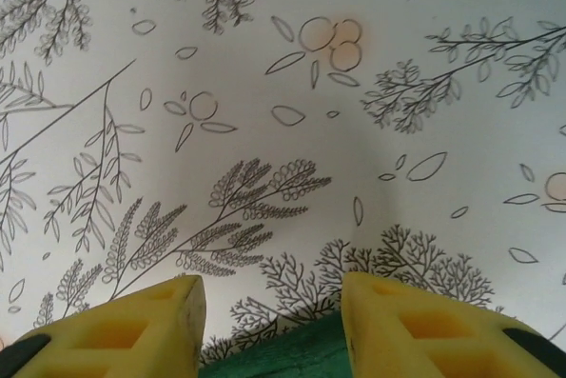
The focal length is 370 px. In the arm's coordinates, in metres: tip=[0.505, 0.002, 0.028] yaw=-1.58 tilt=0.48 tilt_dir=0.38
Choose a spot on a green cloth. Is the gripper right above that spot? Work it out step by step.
Green cloth: at (311, 351)
Going straight down, the gripper lands at: (280, 277)
Gap right in the picture ≈ 0.009 m
Gap up in the picture ≈ -0.019 m
Picture right, in the arm's axes = (cos(yaw), sin(yaw)) = (cos(-1.58), sin(-1.58)) = (-0.009, -1.000)
Picture up, in the arm's axes = (-sin(yaw), cos(yaw)) = (1.000, -0.009)
Move = gap right × picture right + gap up × picture up = 0.009 × (-0.009, -1.000) + (-0.019) × (1.000, -0.009) = (-0.019, -0.009) m
Goal = tip + move = (0.505, 0.002) + (-0.019, -0.009) = (0.486, -0.007) m
Distance to move = √((-0.019)² + (-0.009)²) = 0.021 m
Lined up (within 0.02 m)? 0.021 ≥ 0.02, so no
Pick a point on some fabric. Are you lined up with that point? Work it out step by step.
Fabric: at (267, 107)
Going straight down, the gripper lands at: (280, 277)
Gap right in the picture ≈ -0.002 m
Gap up in the picture ≈ 0.047 m
Picture right, in the arm's axes = (cos(yaw), sin(yaw)) = (cos(-1.58), sin(-1.58)) = (-0.009, -1.000)
Picture up, in the arm's axes = (-sin(yaw), cos(yaw)) = (1.000, -0.009)
Move = gap right × picture right + gap up × picture up = -0.002 × (-0.009, -1.000) + 0.047 × (1.000, -0.009) = (0.047, 0.002) m
Goal = tip + move = (0.505, 0.002) + (0.047, 0.002) = (0.552, 0.004) m
Distance to move = √(0.047² + 0.002²) = 0.047 m
Lined up (within 0.02 m)? 0.047 ≥ 0.02, so no
